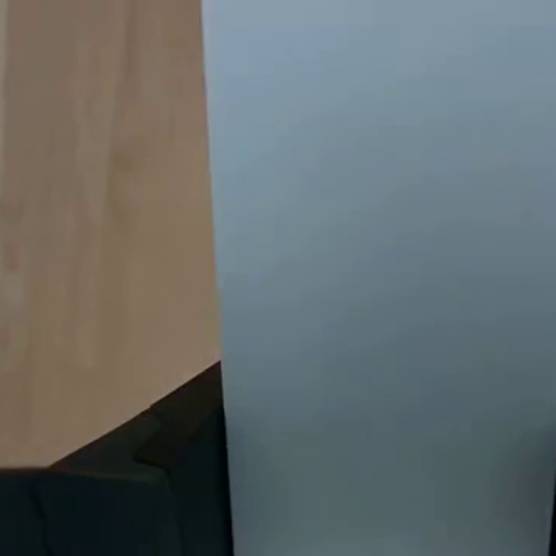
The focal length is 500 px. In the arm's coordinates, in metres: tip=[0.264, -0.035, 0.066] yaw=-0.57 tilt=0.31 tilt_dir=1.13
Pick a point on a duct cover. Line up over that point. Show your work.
Duct cover: pixel (400, 263)
Where the gripper would land: (375, 366)
Gap right in the picture ~ 0.001 m
Gap up in the picture ~ 0.023 m
Picture right, in the arm's axes = (cos(yaw), sin(yaw)) = (cos(-0.57), sin(-0.57)) = (0.842, -0.540)
Picture up, in the arm's axes = (-sin(yaw), cos(yaw)) = (0.540, 0.842)
Move = gap right * picture right + gap up * picture up = 0.001 * (0.842, -0.540) + 0.023 * (0.540, 0.842) = (0.013, 0.019) m
Target = tip + move = (0.264, -0.035) + (0.013, 0.019) = (0.277, -0.016) m
Distance to move = sqrt(0.013**2 + 0.019**2) = 0.023 m
Lined up before the move (within 0.02 m)? 0.023 >= 0.02, so no
